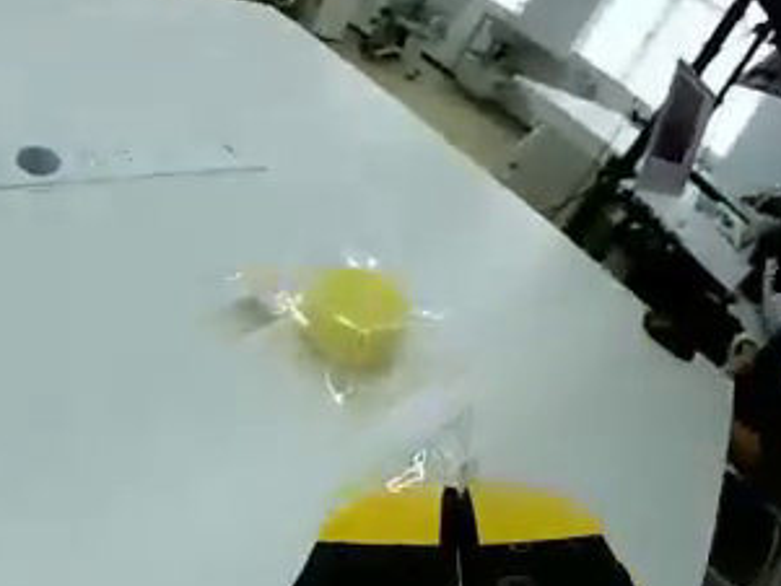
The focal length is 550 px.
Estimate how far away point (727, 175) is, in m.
4.218
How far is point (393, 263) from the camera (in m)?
0.532
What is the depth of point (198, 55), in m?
0.685
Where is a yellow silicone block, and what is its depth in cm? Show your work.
Pixel: (354, 307)
Edge pixels: (308, 293), (398, 338)
Size in the image = sqrt((398 - 308)^2 + (338 - 293)^2) = 101 px
True size ≈ 7.2 cm
Depth = focal length * true size / size in the image = 550 * 7.2 / 101 = 39.2 cm
